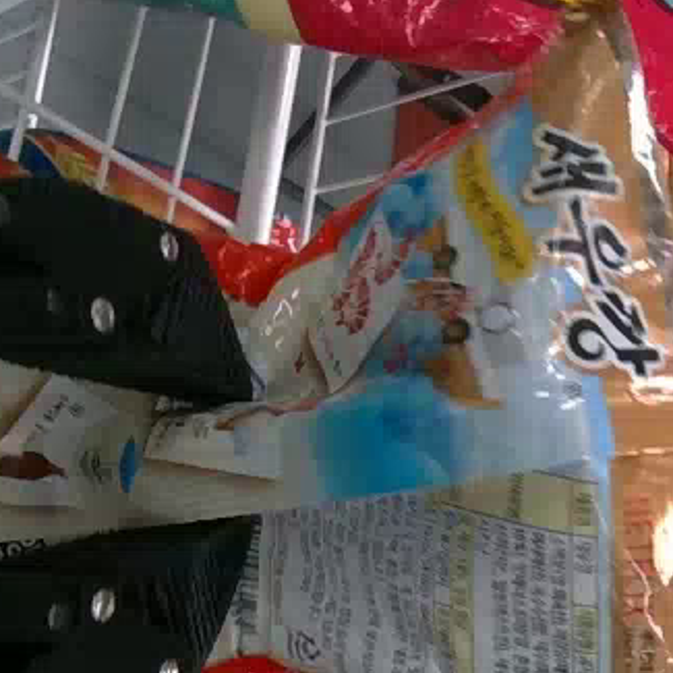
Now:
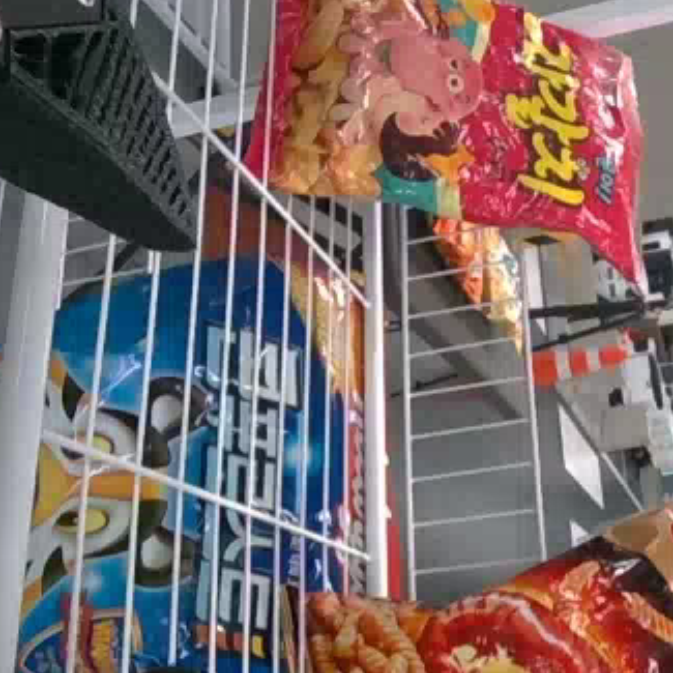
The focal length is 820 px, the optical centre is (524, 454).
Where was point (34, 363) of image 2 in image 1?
out of view
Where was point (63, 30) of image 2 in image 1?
moved
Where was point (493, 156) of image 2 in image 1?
out of view
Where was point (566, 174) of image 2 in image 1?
out of view
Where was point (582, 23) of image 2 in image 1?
out of view
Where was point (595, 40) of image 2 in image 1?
out of view
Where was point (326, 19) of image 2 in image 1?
out of view
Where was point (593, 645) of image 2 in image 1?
out of view
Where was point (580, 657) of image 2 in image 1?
out of view
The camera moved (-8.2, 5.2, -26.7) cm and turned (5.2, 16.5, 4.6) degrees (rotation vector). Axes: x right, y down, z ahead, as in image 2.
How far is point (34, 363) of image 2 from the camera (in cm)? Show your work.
Match in image 1: out of view, so can't triangulate
Depth by eye ≈ 24.1 cm
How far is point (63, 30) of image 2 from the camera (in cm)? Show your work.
Match in image 1: it moved, so can't triangulate
Depth by eye ≈ 12.2 cm
